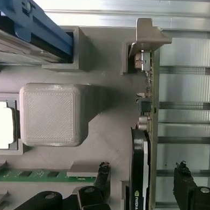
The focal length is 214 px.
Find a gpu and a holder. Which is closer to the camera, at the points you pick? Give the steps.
Gpu: pixel (139, 192), depth ≈ 16.5 cm
Holder: pixel (49, 114), depth ≈ 9.4 cm
Compare the depths: 9.4 < 16.5
Closer: holder
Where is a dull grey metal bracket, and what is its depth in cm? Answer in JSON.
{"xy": [150, 34], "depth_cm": 11.0}
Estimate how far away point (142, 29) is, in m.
0.109
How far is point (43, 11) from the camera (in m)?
0.127
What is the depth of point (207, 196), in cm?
10.1
